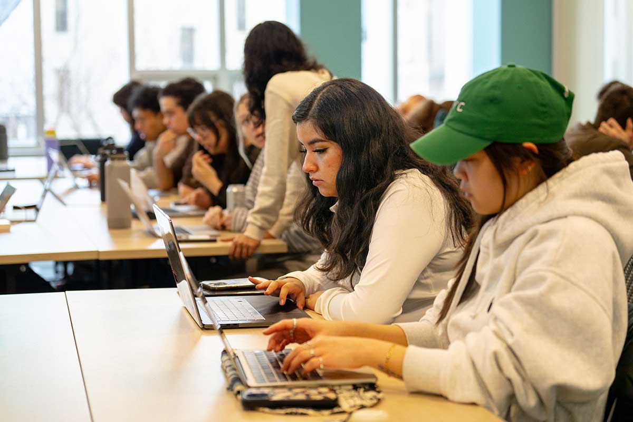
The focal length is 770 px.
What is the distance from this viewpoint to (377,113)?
1794 millimetres

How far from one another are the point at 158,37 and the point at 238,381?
21.8 feet

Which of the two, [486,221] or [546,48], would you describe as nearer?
[486,221]

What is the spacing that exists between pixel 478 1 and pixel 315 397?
677cm

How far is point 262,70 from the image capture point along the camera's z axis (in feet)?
9.86

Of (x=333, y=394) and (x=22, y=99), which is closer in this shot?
(x=333, y=394)

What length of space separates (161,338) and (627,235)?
90 cm

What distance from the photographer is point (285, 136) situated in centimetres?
285

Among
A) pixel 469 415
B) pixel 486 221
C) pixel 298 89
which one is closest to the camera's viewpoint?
pixel 469 415

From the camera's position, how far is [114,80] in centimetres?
737

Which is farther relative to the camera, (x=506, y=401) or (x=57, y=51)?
(x=57, y=51)

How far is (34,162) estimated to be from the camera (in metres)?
6.38

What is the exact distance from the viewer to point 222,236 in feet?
9.68

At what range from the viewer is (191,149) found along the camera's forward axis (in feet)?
15.1

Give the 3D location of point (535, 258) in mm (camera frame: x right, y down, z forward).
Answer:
(321, 70, 1134)

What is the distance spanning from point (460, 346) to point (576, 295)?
7.6 inches

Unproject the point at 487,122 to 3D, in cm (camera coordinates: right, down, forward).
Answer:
(26, -13, 116)

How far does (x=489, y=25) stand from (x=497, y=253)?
20.9 feet

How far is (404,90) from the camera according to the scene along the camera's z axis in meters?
7.91

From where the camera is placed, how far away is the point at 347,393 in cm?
117

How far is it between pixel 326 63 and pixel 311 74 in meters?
4.37

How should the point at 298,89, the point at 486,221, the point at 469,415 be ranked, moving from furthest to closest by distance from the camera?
the point at 298,89, the point at 486,221, the point at 469,415

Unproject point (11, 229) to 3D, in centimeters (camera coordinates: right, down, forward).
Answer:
(-117, 7, 297)
